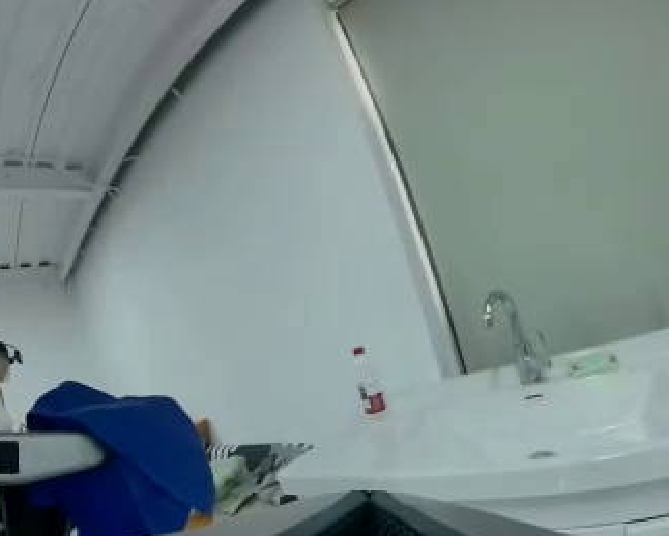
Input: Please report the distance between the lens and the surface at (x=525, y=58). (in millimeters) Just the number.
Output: 909
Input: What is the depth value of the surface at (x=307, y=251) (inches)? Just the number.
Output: 46.4
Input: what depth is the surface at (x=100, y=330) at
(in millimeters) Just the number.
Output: 2681
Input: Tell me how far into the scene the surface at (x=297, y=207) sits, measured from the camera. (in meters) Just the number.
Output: 1.213
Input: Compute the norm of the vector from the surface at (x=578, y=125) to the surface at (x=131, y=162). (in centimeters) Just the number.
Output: 266.5
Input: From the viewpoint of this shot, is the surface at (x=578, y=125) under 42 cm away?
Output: Nope
